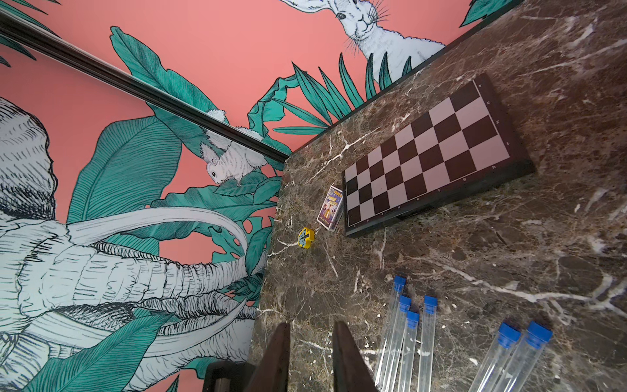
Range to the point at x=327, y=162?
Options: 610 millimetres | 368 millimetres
610 millimetres
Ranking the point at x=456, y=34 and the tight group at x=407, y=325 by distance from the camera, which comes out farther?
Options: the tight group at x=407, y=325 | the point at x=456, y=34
the point at x=456, y=34
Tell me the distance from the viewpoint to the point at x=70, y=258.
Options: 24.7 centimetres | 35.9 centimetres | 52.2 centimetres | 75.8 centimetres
52.2 centimetres
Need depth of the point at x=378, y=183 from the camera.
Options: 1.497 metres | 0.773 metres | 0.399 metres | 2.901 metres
0.399 metres
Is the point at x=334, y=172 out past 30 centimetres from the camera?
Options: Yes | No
Yes
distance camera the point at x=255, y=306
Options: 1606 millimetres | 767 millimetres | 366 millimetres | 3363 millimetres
767 millimetres
